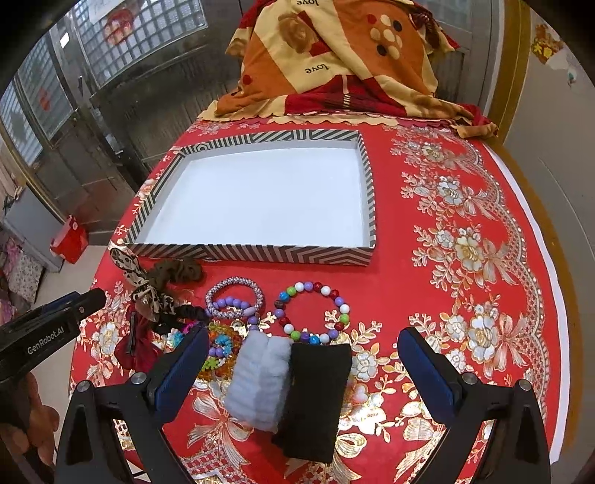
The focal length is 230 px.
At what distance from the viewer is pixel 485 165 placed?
312mm

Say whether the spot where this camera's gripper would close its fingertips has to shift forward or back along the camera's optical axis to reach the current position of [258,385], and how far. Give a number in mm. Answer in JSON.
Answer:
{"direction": "forward", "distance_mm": 32}

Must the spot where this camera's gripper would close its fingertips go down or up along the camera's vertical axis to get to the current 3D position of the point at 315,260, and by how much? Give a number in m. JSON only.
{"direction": "up", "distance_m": 0.040}

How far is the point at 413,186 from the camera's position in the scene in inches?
11.56

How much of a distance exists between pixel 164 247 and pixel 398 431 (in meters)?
0.32

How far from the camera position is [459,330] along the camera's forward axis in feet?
0.62

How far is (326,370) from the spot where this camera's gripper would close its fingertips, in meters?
0.06

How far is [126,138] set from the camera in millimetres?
779

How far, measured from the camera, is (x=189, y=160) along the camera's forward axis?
0.38m

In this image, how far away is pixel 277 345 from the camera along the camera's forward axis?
181mm

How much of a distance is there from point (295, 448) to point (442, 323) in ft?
0.60

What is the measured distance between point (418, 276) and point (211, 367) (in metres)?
0.23

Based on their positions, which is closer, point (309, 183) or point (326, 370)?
point (326, 370)

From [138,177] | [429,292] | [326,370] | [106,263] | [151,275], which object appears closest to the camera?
[326,370]

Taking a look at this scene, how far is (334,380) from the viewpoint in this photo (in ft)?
0.53

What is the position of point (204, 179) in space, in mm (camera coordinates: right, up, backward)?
(-162, 144, -346)

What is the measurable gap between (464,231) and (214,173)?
1.297 feet

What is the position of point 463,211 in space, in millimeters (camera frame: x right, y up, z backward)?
(235, 76, -264)

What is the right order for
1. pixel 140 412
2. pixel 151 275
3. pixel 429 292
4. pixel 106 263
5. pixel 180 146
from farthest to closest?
pixel 180 146, pixel 106 263, pixel 151 275, pixel 429 292, pixel 140 412

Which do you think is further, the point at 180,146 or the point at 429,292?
the point at 180,146

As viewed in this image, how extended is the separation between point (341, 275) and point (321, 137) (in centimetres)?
23.6

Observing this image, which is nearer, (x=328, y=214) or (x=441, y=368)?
(x=441, y=368)

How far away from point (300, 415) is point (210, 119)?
64.4 centimetres

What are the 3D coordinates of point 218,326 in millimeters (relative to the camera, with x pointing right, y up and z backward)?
(-80, -62, -211)

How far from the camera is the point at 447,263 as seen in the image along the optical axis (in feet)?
0.75

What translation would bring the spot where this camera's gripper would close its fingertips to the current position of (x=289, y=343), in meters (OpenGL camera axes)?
(-0.010, -0.030, -0.055)

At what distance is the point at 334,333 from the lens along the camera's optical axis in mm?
202
